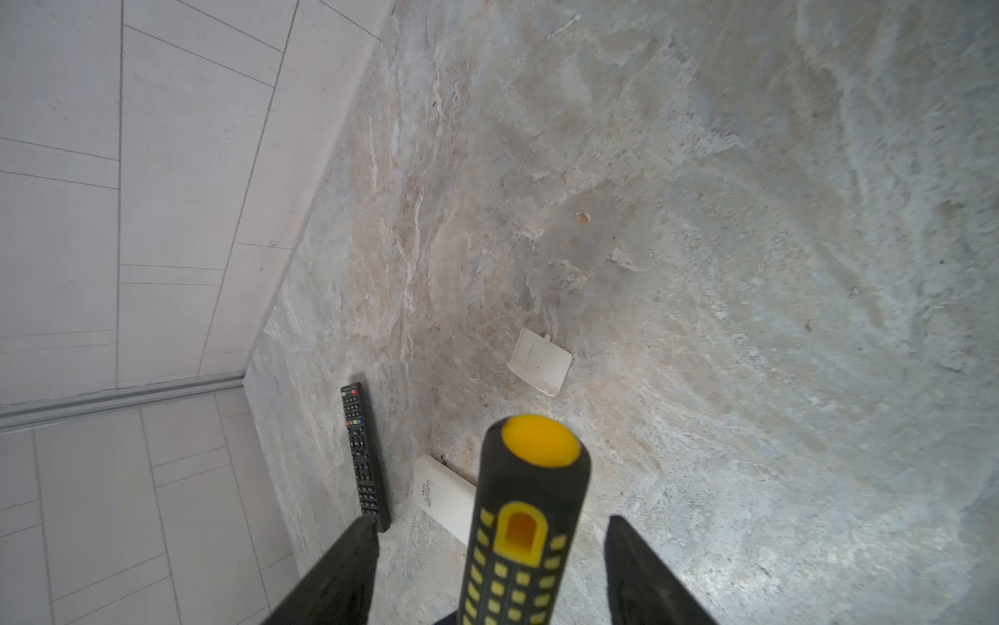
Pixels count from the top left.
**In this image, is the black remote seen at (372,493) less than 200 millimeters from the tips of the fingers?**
Nope

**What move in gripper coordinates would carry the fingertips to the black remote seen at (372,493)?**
131 millimeters to the left, 270 millimeters down, 247 millimeters forward

